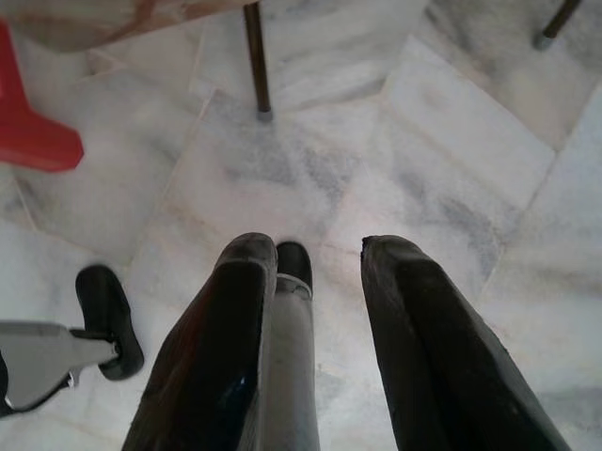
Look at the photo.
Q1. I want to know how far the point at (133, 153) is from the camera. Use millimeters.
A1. 639 millimeters.

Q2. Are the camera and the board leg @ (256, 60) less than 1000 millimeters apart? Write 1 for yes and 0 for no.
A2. 1

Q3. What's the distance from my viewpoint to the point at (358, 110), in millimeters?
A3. 636 millimeters.

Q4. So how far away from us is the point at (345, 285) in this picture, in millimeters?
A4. 646 millimeters.

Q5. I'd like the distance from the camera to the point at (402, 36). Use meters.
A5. 0.633 meters.

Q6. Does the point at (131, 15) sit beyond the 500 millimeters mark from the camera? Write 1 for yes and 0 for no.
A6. 0

